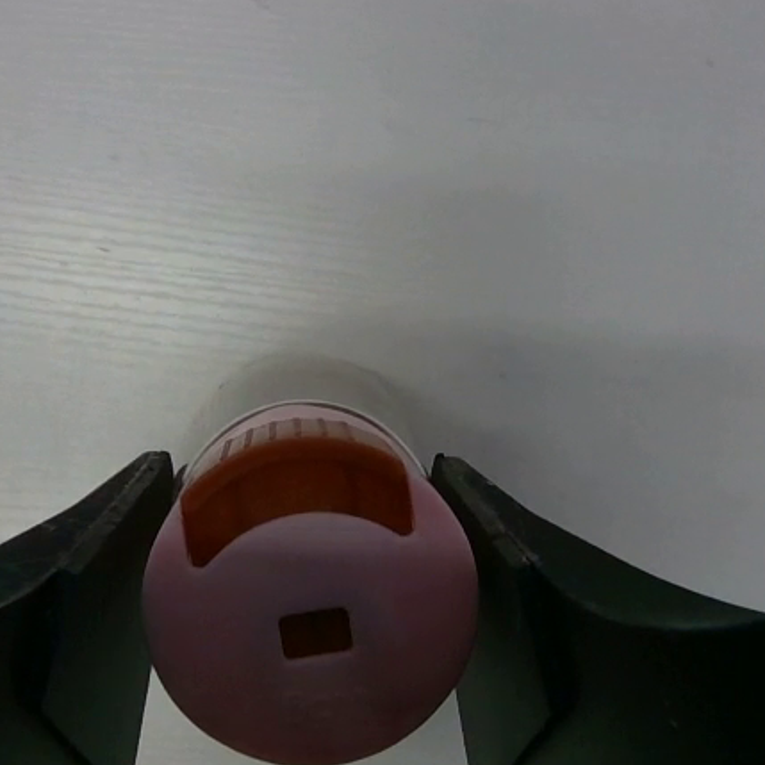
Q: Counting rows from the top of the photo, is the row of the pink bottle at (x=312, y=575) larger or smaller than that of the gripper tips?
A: larger
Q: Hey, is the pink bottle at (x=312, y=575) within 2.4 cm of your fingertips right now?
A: no
